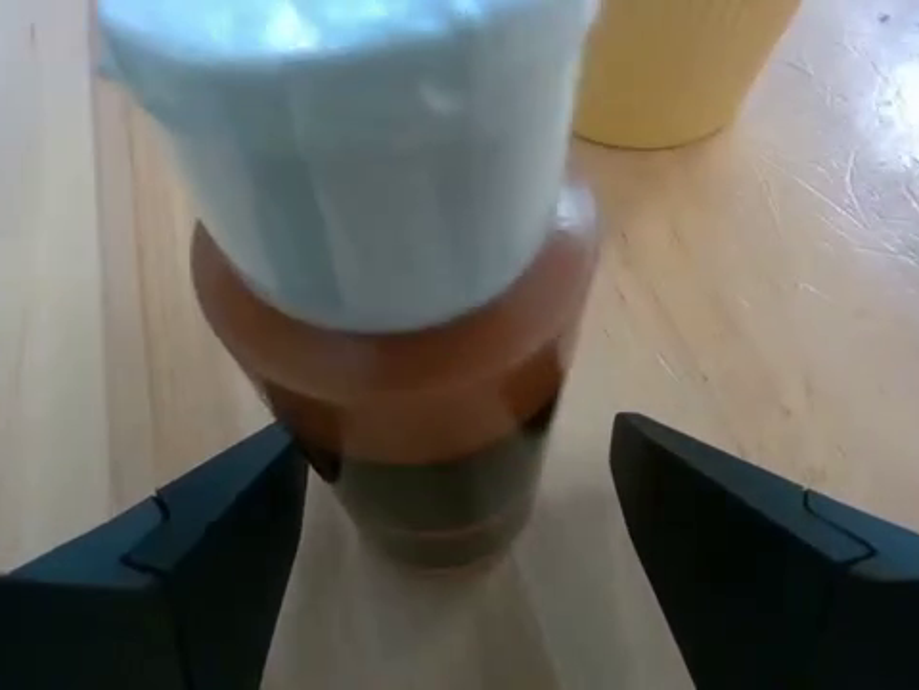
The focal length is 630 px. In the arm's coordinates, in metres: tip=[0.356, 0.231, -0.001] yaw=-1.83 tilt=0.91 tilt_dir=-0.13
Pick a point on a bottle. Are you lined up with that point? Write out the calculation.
Bottle: pixel (380, 305)
Going straight down, the gripper lands at: (481, 466)
Offset right in the picture: about -0.002 m
Offset up in the picture: about -0.014 m, ignoring height (the point only appears above the landing spot because of the viewpoint)
Picture right, in the arm's axes = (cos(yaw), sin(yaw)) = (cos(-1.83), sin(-1.83)) = (-0.256, -0.967)
Picture up, in the arm's axes = (-sin(yaw), cos(yaw)) = (0.967, -0.256)
Move = offset right * picture right + offset up * picture up = -0.002 * (-0.256, -0.967) + (-0.014) * (0.967, -0.256) = (-0.013, 0.006) m
New position = tip + move = (0.356, 0.231) + (-0.013, 0.006) = (0.343, 0.237) m
Length of the move = sqrt((-0.013)^2 + 0.006^2) = 0.014 m
Lined up (within 0.02 m)? 0.014 < 0.02, so yes
